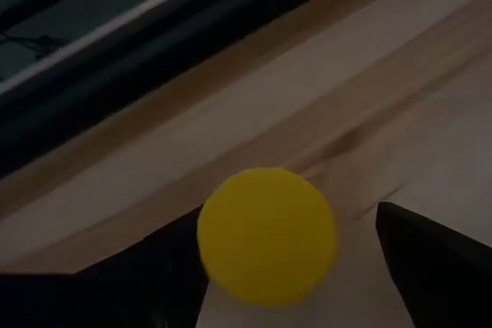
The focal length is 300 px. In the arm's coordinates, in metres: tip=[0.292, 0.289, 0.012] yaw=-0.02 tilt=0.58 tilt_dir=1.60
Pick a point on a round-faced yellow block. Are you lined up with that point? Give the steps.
Round-faced yellow block: pixel (266, 233)
Spot straight below the gripper: (302, 218)
Error right in the picture ≈ -0.011 m
Error up in the picture ≈ -0.005 m
Picture right, in the arm's axes = (cos(yaw), sin(yaw)) = (cos(-0.02), sin(-0.02)) = (1.000, -0.020)
Picture up, in the arm's axes = (-sin(yaw), cos(yaw)) = (0.020, 1.000)
Move = error right × picture right + error up × picture up = -0.011 × (1.000, -0.020) + (-0.005) × (0.020, 1.000) = (-0.011, -0.005) m
New position = tip + move = (0.292, 0.289) + (-0.011, -0.005) = (0.281, 0.284) m
Distance to move = √((-0.011)² + (-0.005)²) = 0.012 m
Lined up (within 0.02 m)? 0.012 < 0.02, so yes
